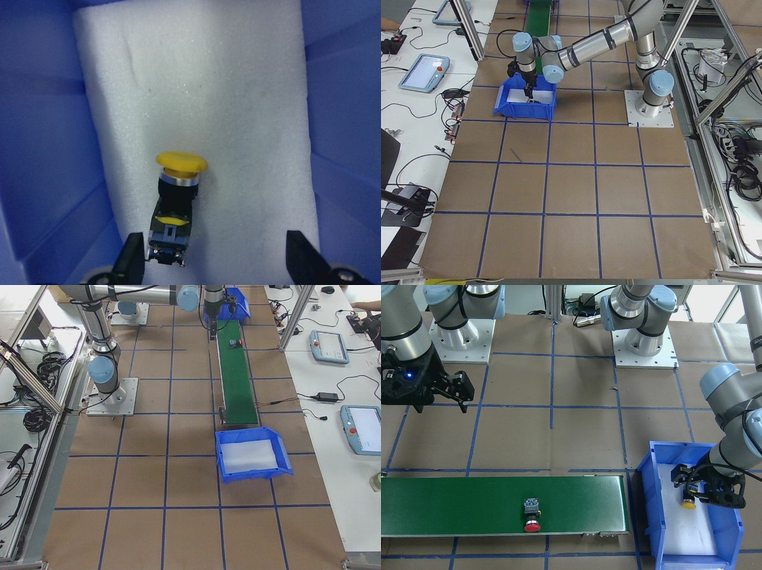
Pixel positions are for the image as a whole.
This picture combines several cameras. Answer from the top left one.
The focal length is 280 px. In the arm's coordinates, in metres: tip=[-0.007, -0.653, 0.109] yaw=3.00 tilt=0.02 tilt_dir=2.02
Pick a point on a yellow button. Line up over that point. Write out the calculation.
Yellow button: at (175, 205)
Where the gripper would land: (206, 202)
Offset right in the picture ≈ -0.024 m
Offset up in the picture ≈ 0.009 m
Picture right, in the arm's axes = (cos(yaw), sin(yaw)) = (cos(3.00), sin(3.00)) = (-0.990, 0.141)
Picture up, in the arm's axes = (-sin(yaw), cos(yaw)) = (-0.141, -0.990)
Move = offset right * picture right + offset up * picture up = -0.024 * (-0.990, 0.141) + 0.009 * (-0.141, -0.990) = (0.022, -0.012) m
Goal = tip + move = (-0.007, -0.653) + (0.022, -0.012) = (0.015, -0.665) m
Length of the move = sqrt(0.022^2 + (-0.012)^2) = 0.025 m
Already lined up (within 0.02 m)? 0.025 >= 0.02, so no
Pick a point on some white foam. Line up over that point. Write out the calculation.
White foam: at (238, 90)
Where the gripper would land: (206, 202)
Offset right in the picture ≈ 0.026 m
Offset up in the picture ≈ 0.091 m
Picture right, in the arm's axes = (cos(yaw), sin(yaw)) = (cos(3.00), sin(3.00)) = (-0.990, 0.141)
Picture up, in the arm's axes = (-sin(yaw), cos(yaw)) = (-0.141, -0.990)
Move = offset right * picture right + offset up * picture up = 0.026 * (-0.990, 0.141) + 0.091 * (-0.141, -0.990) = (-0.039, -0.086) m
Goal = tip + move = (-0.007, -0.653) + (-0.039, -0.086) = (-0.046, -0.739) m
Length of the move = sqrt((-0.039)^2 + (-0.086)^2) = 0.094 m
Already lined up (within 0.02 m)? 0.094 >= 0.02, so no
